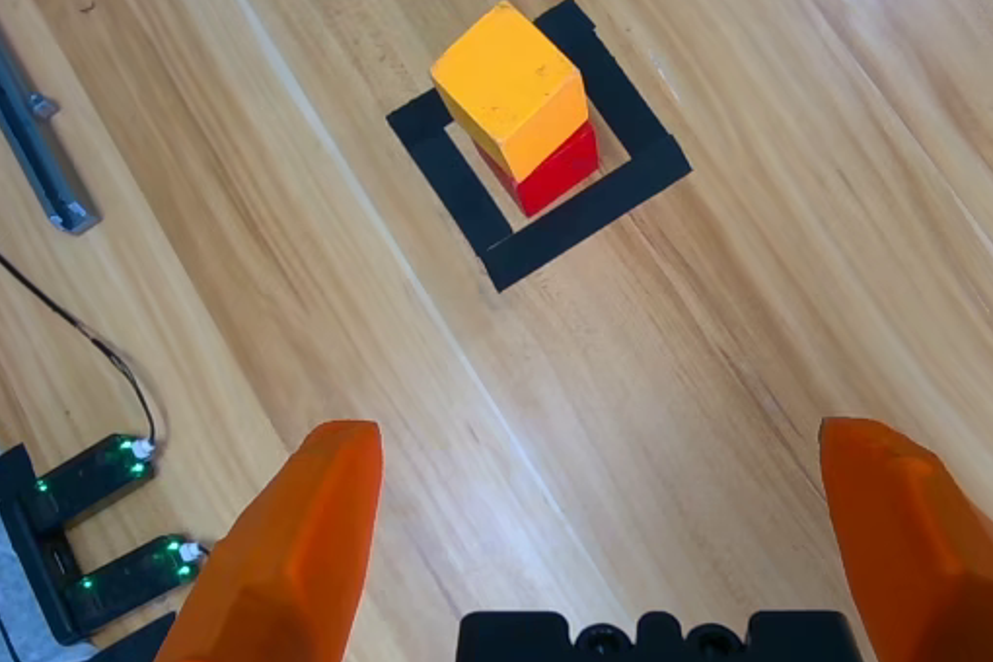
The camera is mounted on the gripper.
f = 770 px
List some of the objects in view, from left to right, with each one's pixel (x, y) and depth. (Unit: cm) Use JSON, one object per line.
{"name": "yellow cube", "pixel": [503, 82], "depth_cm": 26.8}
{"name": "red cube", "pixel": [575, 158], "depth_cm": 31.9}

